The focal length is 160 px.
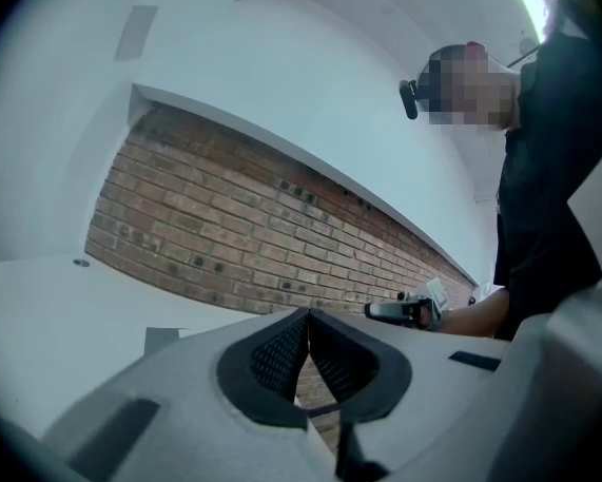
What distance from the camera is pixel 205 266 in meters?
0.551

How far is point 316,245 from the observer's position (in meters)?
0.744

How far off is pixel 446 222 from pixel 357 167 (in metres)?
1.200

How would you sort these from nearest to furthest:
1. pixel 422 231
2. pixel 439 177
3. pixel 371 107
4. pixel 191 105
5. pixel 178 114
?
1. pixel 191 105
2. pixel 178 114
3. pixel 371 107
4. pixel 422 231
5. pixel 439 177

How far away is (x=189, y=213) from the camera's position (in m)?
0.524

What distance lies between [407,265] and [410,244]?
0.168 m

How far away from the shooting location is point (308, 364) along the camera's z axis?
744 mm

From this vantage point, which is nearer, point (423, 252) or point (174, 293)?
point (174, 293)

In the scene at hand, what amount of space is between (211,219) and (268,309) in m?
0.432

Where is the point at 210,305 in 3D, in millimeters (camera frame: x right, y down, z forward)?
(-349, 252, 554)

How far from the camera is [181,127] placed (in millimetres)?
480

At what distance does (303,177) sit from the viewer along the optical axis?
27.84 inches

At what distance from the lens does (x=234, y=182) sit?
23.18 inches

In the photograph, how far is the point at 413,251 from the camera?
111.8 cm

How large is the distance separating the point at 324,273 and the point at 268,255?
28.9 centimetres

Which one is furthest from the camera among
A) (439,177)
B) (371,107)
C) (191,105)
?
(439,177)

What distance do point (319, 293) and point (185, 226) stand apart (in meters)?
0.651

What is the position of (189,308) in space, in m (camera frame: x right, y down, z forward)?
(-0.377, 0.233, 0.462)

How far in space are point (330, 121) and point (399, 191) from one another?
0.537 metres

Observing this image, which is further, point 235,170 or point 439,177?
point 439,177

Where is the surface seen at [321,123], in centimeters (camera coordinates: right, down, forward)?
(8.2, -49.4, 57.0)

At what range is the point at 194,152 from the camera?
1.691ft

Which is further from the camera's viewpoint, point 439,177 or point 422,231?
point 439,177
